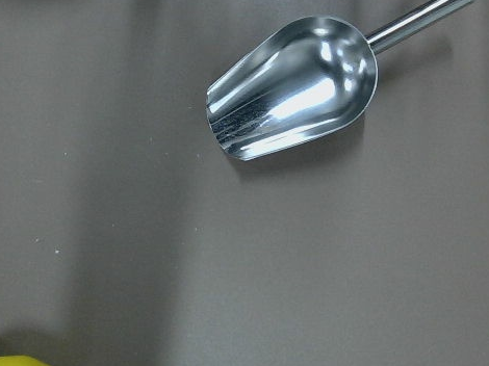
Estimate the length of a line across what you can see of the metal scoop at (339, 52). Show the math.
Real span ≈ 8.5 cm
Endpoints: (325, 16), (363, 113)
Span in the image = √((363 - 325)² + (113 - 16)²) = 104 px
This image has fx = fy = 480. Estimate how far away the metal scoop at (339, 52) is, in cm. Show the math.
Distance = focal length · real span / span in the image = 480 · 8.5 / 104 = 39.2 cm
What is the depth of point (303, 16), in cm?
43.8
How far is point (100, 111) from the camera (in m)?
0.422
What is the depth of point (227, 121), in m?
0.408
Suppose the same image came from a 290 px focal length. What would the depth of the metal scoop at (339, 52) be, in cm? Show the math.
Distance = focal length · real span / span in the image = 290 · 8.5 / 104 = 23.7 cm
